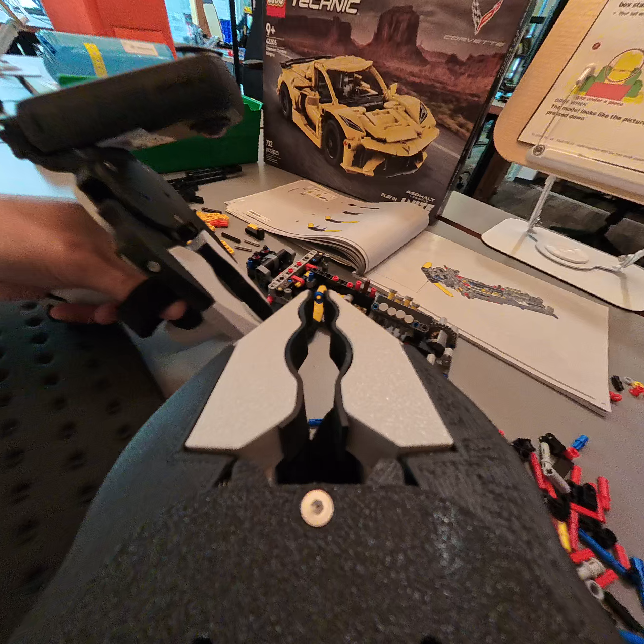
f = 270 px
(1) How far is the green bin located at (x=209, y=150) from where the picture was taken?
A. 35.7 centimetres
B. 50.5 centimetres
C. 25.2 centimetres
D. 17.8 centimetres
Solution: B
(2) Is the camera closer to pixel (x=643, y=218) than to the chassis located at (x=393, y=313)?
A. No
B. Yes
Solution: A
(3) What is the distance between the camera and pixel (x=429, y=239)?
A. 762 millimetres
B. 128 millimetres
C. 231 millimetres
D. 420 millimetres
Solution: D
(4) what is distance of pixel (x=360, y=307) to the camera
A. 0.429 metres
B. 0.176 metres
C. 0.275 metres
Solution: C
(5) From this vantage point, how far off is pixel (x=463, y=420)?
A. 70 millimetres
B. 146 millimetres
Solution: A
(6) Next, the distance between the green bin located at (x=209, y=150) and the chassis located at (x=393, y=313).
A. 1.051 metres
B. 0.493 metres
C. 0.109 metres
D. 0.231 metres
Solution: B
